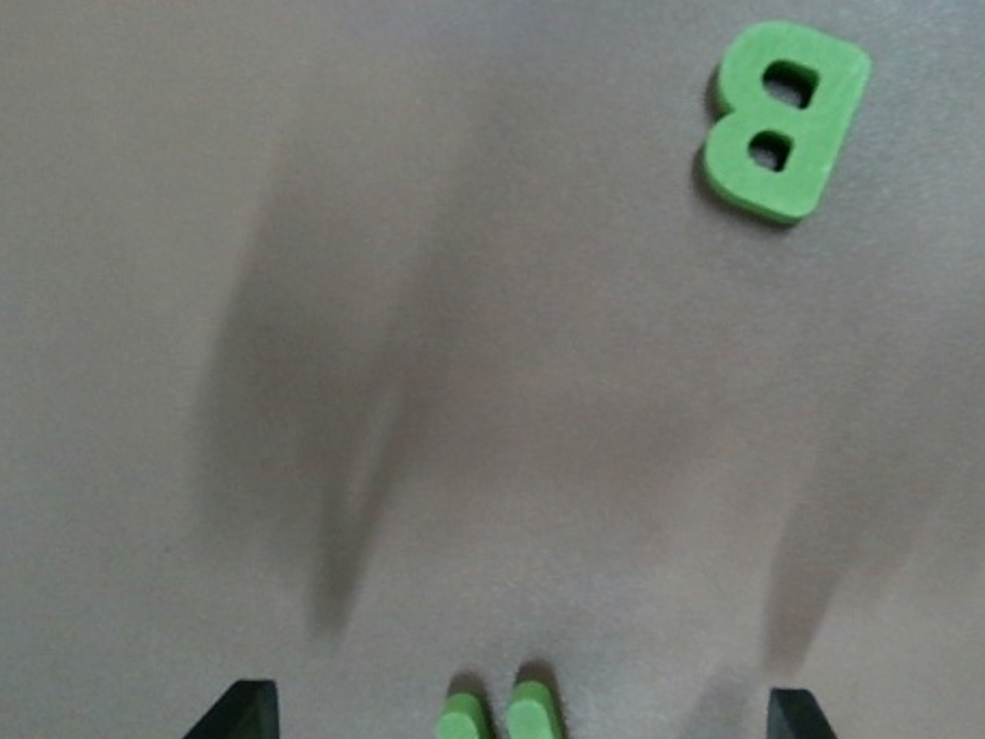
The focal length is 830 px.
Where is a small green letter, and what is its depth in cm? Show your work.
Location: (788, 59)
Endpoints: (740, 208), (810, 30)
Apparent size = √((810 - 740)² + (208 - 30)²) = 191 px
True size ≈ 3.2 cm
Depth = focal length × true size / apparent size = 830 × 3.2 / 191 = 13.9 cm
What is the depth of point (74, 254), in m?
0.16
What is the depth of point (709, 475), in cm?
16.1
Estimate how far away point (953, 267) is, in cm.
15.3
